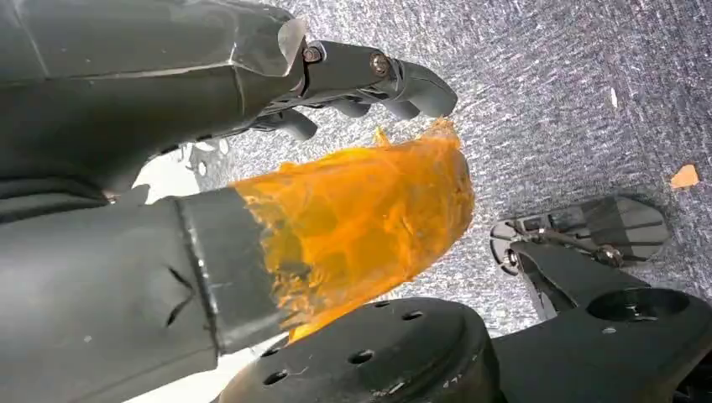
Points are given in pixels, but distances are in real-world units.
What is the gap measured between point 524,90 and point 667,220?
247 mm

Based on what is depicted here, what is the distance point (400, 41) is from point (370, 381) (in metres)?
0.63

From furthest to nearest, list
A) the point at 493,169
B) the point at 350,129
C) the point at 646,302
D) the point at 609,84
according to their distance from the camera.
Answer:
1. the point at 350,129
2. the point at 493,169
3. the point at 609,84
4. the point at 646,302

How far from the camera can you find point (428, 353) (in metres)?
0.12

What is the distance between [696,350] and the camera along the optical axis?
0.15 metres

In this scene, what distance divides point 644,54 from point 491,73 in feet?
0.61

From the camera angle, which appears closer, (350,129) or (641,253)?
(641,253)

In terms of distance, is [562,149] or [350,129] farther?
[350,129]

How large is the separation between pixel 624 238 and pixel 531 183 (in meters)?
0.14

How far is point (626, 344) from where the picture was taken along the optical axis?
16.1 cm

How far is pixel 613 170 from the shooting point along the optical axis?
1.527 feet

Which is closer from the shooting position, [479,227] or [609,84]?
[609,84]

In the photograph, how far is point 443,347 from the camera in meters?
0.12

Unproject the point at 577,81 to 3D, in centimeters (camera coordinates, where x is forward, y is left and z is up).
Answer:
(47.3, -28.6, 16.2)

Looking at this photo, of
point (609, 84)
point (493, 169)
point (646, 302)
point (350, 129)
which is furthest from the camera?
point (350, 129)

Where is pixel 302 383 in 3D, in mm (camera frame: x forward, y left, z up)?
(118, 20, -59)

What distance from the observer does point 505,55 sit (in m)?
0.53

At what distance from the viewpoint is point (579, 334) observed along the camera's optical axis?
0.18 meters

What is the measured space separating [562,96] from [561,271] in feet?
0.98

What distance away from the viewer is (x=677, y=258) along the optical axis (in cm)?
44.1

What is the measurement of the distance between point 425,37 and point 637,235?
43.2cm

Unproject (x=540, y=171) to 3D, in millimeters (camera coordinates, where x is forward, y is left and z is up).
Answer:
(524, -261, 47)

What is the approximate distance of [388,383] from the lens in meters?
0.11
